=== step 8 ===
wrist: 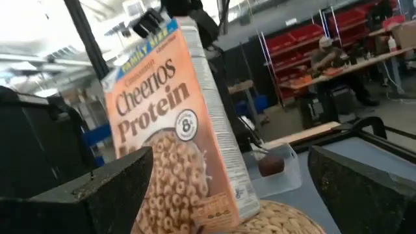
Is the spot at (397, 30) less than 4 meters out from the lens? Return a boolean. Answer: True
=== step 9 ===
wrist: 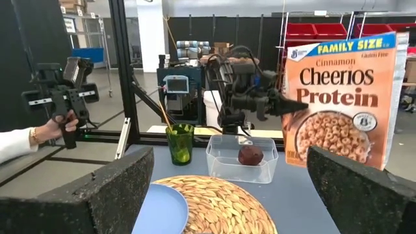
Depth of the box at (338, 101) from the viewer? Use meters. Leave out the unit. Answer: 0.46
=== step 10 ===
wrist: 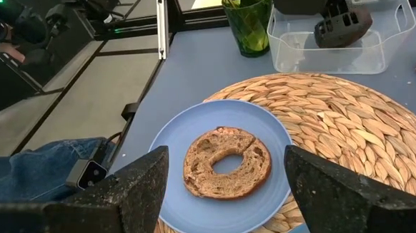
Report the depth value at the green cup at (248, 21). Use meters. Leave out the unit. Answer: 0.41
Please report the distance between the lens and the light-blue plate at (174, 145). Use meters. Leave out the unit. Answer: 0.34
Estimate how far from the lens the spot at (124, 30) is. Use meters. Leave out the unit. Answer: 0.66
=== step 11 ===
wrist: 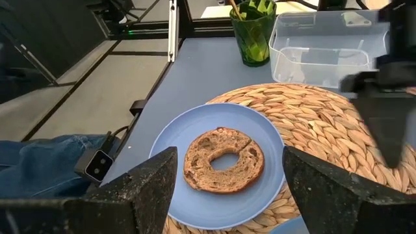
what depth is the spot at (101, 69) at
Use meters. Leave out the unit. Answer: 2.14
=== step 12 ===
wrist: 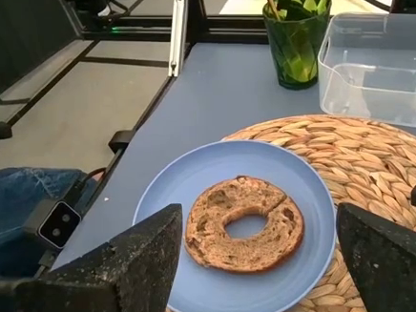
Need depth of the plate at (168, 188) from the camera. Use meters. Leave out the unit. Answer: 0.34
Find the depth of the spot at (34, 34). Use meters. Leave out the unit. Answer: 2.36
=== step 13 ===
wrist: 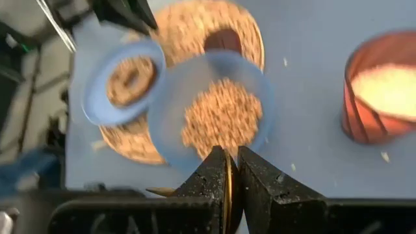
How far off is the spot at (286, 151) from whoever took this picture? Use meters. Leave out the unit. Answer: 0.28
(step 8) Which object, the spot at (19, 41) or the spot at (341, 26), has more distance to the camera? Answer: spot at (341, 26)
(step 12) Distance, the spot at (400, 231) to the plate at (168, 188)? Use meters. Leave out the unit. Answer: 0.28
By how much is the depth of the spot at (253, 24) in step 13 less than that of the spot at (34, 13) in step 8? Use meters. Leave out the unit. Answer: 2.56
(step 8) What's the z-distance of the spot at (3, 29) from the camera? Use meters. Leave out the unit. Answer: 2.91
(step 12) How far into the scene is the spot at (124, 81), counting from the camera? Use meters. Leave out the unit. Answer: 2.08
